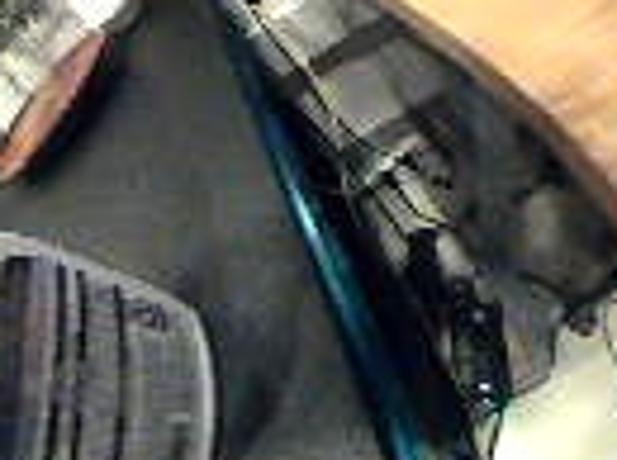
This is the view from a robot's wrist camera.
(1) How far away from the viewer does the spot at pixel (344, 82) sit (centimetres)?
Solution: The depth is 83.9 centimetres.
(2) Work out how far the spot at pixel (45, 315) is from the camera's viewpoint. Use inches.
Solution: Its depth is about 3.9 inches.
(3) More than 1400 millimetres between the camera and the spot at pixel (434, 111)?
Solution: no
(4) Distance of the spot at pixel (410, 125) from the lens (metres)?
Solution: Close to 1.020 metres.
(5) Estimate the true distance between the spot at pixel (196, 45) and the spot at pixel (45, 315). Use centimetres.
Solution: About 31.6 centimetres.
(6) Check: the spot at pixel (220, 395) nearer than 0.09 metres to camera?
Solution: no
